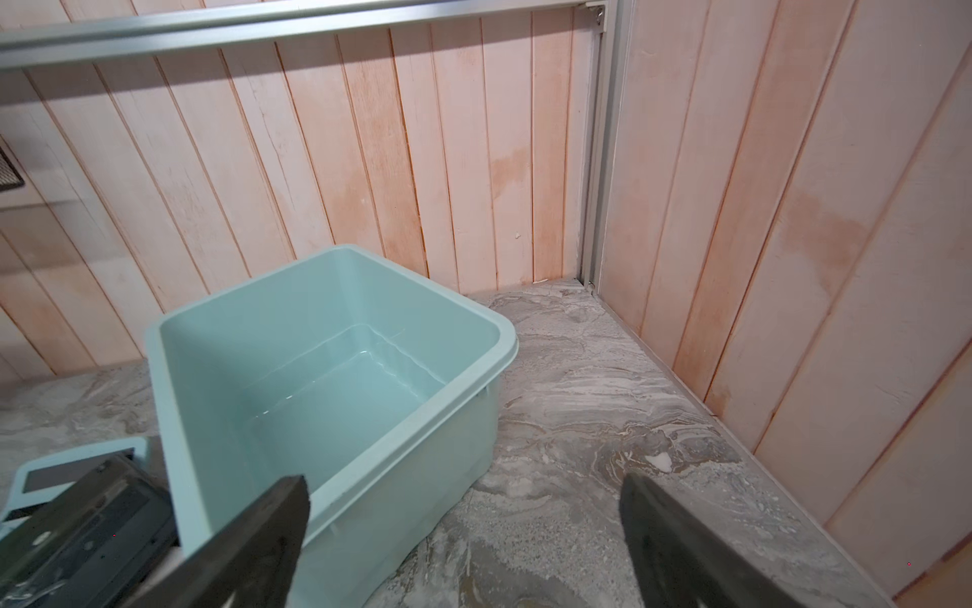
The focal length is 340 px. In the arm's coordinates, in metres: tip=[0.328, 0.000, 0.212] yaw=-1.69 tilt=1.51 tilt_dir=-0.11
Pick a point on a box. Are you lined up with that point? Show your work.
Box: pixel (399, 463)
Where the gripper would land if it went straight down: below the image
Gap right in the image ≈ -0.048 m
Gap up in the image ≈ 0.068 m
Image right, in the arm's axes = (cos(yaw), sin(yaw)) = (cos(-1.69), sin(-1.69)) = (-0.119, -0.993)
Image up, in the arm's axes = (-sin(yaw), cos(yaw)) = (0.993, -0.119)
Move = gap right × image right + gap up × image up = -0.048 × (-0.119, -0.993) + 0.068 × (0.993, -0.119) = (0.073, 0.040) m
New position = tip + move = (0.328, 0.000) + (0.073, 0.040) = (0.401, 0.040) m
Length of the move = √(0.073² + 0.040²) = 0.083 m
Lined up (within 0.02 m)? 0.083 ≥ 0.02, so no
